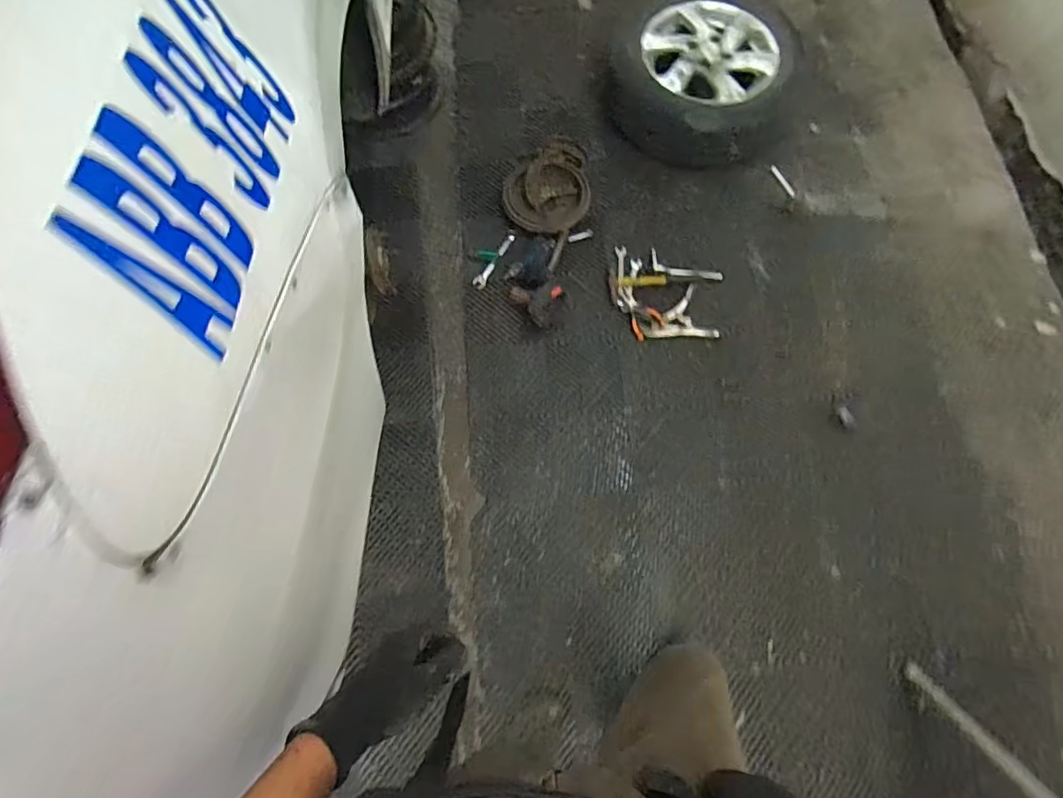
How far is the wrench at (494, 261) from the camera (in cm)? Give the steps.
Edge pixels: (515, 235), (475, 288)
Actual size across the view ≈ 19.0 cm
Size in pixels = √((515 - 475)² + (288 - 235)²) = 66 px
Focal length ≈ 560 px
Depth = focal length · actual size / size in pixels = 560 · 19.0 / 66 = 161.2 cm
